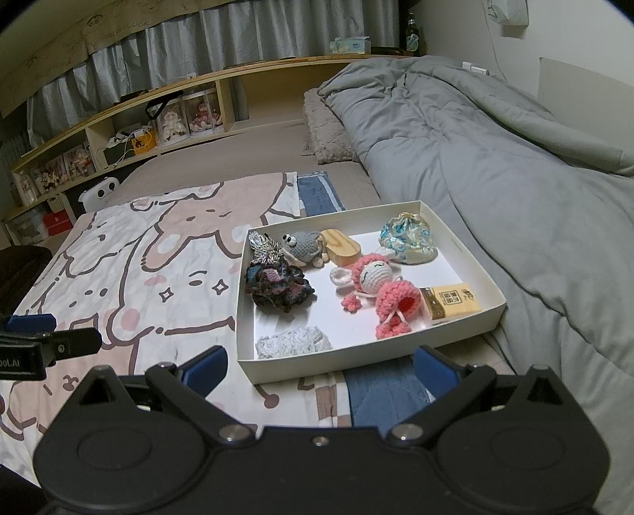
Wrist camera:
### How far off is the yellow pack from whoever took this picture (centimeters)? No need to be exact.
34

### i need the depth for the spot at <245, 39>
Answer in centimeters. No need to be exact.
107

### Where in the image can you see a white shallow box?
<491, 313>

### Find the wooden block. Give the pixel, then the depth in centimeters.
<343, 248>, 45 centimeters

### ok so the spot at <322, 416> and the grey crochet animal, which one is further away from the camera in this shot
grey crochet animal

